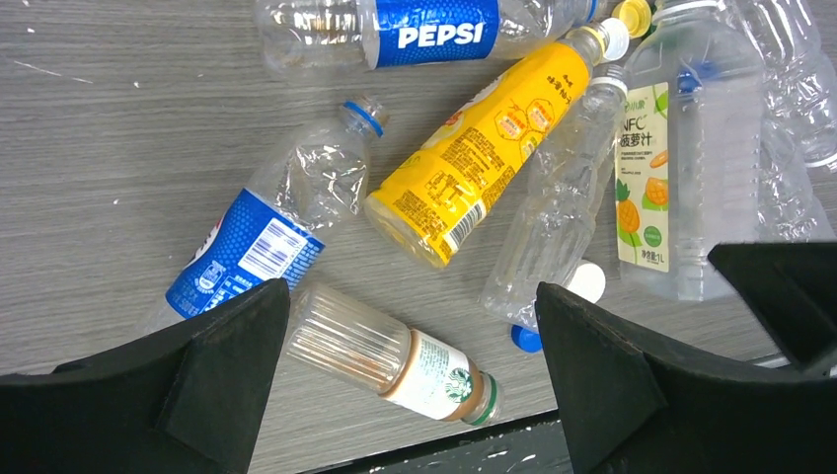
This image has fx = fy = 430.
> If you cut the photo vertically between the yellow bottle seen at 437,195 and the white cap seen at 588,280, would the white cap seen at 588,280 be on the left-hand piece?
no
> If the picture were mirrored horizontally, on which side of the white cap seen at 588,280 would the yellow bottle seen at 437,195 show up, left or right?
right
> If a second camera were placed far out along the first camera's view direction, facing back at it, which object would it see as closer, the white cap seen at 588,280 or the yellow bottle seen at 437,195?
the white cap
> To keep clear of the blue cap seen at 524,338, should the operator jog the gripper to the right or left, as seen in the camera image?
left
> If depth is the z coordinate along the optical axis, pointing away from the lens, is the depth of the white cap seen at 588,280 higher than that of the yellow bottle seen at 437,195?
yes
